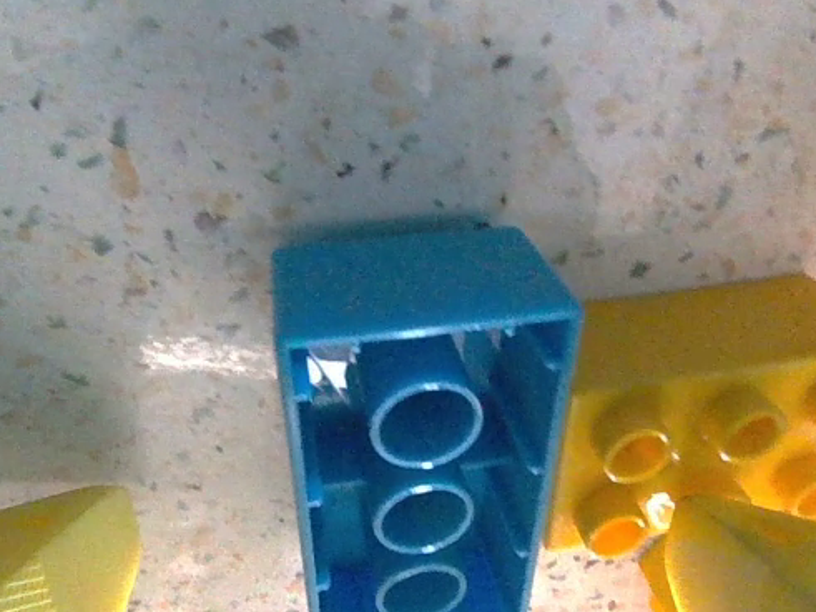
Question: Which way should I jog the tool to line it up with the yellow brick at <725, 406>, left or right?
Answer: The answer is right.

